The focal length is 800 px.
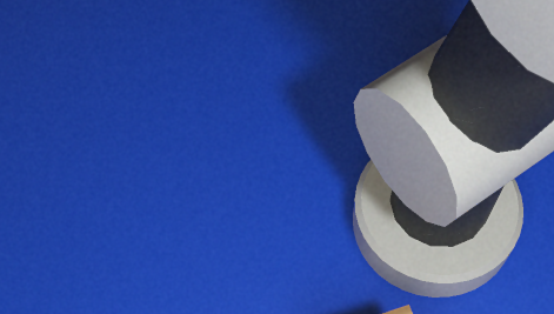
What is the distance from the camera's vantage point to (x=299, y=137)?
58.3cm

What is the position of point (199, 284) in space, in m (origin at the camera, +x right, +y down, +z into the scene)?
(-0.052, 0.085, 0.531)

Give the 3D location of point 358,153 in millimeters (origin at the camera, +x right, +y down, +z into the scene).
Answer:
(58, -2, 575)

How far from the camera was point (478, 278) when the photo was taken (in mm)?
497

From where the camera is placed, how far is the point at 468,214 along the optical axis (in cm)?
45.9

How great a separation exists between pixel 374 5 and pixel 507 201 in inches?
8.13

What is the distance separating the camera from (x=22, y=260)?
54.4 cm

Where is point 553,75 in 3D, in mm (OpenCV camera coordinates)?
(92, -27, 267)

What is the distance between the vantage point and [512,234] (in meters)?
0.50

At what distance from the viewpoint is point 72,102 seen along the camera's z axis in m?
0.60

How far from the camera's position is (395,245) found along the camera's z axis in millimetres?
502

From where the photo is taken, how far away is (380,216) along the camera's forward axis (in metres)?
0.51

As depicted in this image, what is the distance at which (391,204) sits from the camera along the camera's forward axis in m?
0.52
